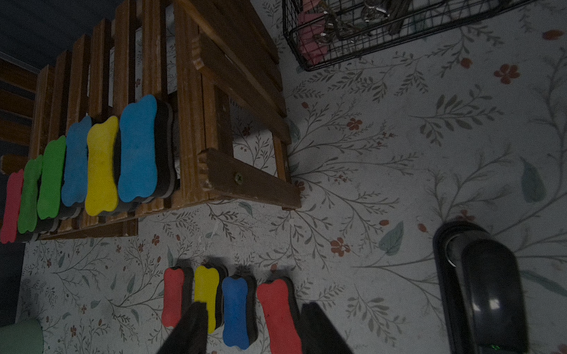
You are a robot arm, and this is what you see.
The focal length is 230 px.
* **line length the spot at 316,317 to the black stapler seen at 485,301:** 5.9 inches
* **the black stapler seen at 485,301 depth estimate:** 6.6 inches
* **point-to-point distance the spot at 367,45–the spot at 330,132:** 4.1 inches
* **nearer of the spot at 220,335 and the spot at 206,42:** the spot at 206,42
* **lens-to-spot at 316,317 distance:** 3.3 inches
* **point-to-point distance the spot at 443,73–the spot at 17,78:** 19.9 inches
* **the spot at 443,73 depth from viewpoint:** 10.2 inches
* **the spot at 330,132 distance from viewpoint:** 11.4 inches
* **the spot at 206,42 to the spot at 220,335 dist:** 12.2 inches
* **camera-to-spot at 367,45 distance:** 11.4 inches
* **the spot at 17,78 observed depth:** 10.4 inches
